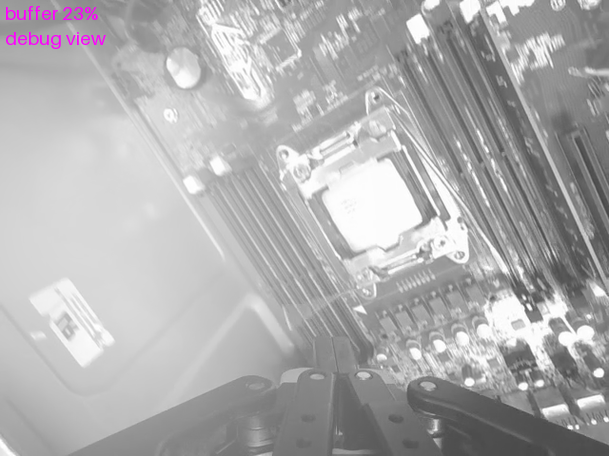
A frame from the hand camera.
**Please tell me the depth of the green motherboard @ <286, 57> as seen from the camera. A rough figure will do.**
Roughly 189 mm from the viewpoint.

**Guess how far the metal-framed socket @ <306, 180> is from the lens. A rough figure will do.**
It's roughly 202 mm from the lens.

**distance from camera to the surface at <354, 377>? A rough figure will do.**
107 mm or so.

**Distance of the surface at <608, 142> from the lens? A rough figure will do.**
Looks like 170 mm.

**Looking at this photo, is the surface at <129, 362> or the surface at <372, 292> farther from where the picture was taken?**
Farther: the surface at <372, 292>

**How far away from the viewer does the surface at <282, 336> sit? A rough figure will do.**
It's 249 mm away.

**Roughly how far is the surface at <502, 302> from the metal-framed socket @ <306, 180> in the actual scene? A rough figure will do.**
Close to 129 mm.

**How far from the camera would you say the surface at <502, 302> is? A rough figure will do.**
It's about 208 mm away.

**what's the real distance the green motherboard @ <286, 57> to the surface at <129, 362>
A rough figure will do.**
~158 mm

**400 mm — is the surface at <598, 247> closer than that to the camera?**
Yes

